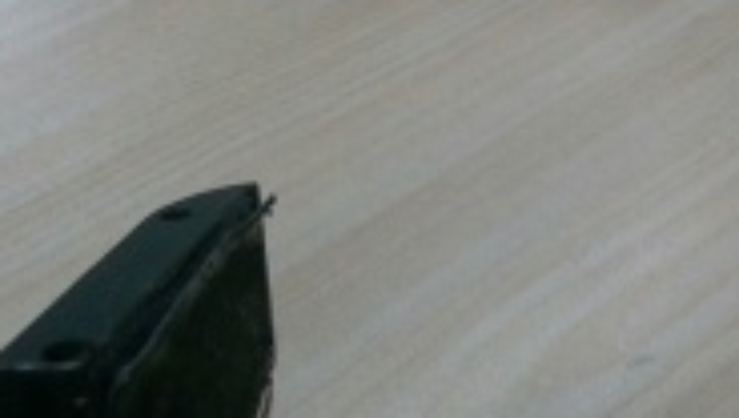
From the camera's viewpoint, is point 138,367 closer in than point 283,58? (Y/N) Y
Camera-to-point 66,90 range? 18.7 centimetres
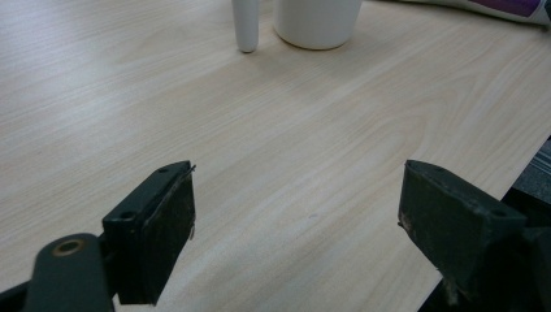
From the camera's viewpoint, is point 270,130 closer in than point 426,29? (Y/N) Y
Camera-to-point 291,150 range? 16.7 centimetres
